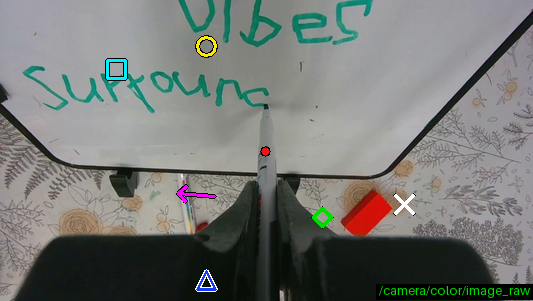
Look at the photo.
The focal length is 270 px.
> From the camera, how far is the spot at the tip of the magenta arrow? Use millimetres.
271 millimeters
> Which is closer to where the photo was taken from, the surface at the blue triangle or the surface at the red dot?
The surface at the blue triangle
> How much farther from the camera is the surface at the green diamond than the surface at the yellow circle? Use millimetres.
154 millimeters
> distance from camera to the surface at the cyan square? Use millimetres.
150 millimeters
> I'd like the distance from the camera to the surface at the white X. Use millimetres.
303 millimeters
